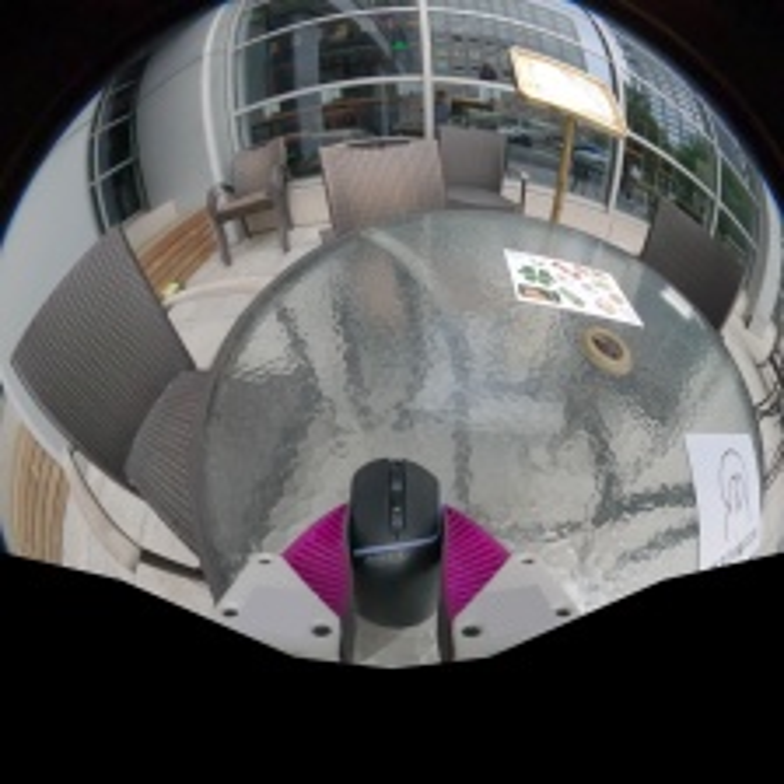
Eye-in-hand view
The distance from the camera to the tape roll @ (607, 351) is 29.8 cm.
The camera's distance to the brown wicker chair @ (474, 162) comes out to 174.5 cm.
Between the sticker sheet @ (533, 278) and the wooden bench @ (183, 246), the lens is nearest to the sticker sheet.
